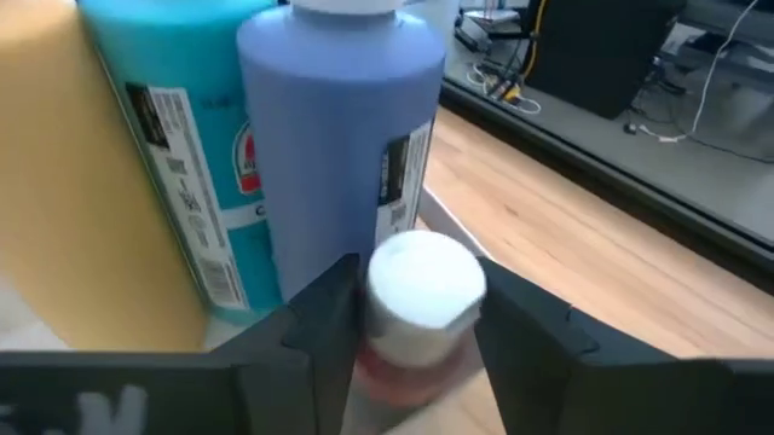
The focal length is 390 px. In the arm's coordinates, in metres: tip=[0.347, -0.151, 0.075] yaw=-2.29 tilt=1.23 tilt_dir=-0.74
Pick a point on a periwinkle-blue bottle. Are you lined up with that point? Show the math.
Periwinkle-blue bottle: pixel (345, 133)
Where the gripper would land, going straight down: (421, 286)
Gap right in the image ≈ -0.021 m
Gap up in the image ≈ 0.004 m
Image right, in the arm's axes = (cos(yaw), sin(yaw)) = (cos(-2.29), sin(-2.29)) = (-0.659, -0.752)
Image up, in the arm's axes = (-sin(yaw), cos(yaw)) = (0.752, -0.659)
Move = gap right × image right + gap up × image up = -0.021 × (-0.659, -0.752) + 0.004 × (0.752, -0.659) = (0.017, 0.013) m
New position = tip + move = (0.347, -0.151) + (0.017, 0.013) = (0.364, -0.138) m
Length of the move = √(0.017² + 0.013²) = 0.021 m
Lined up (within 0.02 m)? 0.021 ≥ 0.02, so no
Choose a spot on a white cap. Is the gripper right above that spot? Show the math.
White cap: pixel (422, 289)
Where the gripper would land, going straight down: (421, 286)
Gap right in the image ≈ -0.002 m
Gap up in the image ≈ -0.014 m
Image right, in the arm's axes = (cos(yaw), sin(yaw)) = (cos(-2.29), sin(-2.29)) = (-0.659, -0.752)
Image up, in the arm's axes = (-sin(yaw), cos(yaw)) = (0.752, -0.659)
Move = gap right × image right + gap up × image up = -0.002 × (-0.659, -0.752) + (-0.014) × (0.752, -0.659) = (-0.009, 0.011) m
New position = tip + move = (0.347, -0.151) + (-0.009, 0.011) = (0.338, -0.140) m
Length of the move = √((-0.009)² + 0.011²) = 0.014 m
Lined up (within 0.02 m)? 0.014 < 0.02, so yes
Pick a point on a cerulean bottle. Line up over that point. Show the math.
Cerulean bottle: pixel (198, 181)
Where the gripper would land, going straight down: (421, 286)
Gap right in the image ≈ -0.067 m
Gap up in the image ≈ 0.026 m
Image right, in the arm's axes = (cos(yaw), sin(yaw)) = (cos(-2.29), sin(-2.29)) = (-0.659, -0.752)
Image up, in the arm's axes = (-sin(yaw), cos(yaw)) = (0.752, -0.659)
Move = gap right × image right + gap up × image up = -0.067 × (-0.659, -0.752) + 0.026 × (0.752, -0.659) = (0.064, 0.033) m
New position = tip + move = (0.347, -0.151) + (0.064, 0.033) = (0.411, -0.118) m
Length of the move = √(0.064² + 0.033²) = 0.072 m
Lined up to begin with (within 0.02 m)? 0.072 ≥ 0.02, so no
